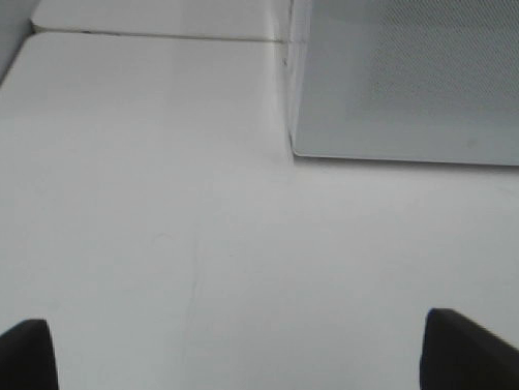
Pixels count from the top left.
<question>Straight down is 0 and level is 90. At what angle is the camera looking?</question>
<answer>45 degrees</answer>
